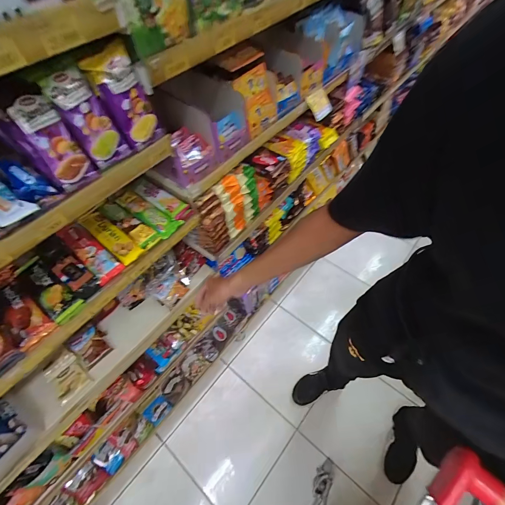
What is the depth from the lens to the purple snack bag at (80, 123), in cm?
43.0
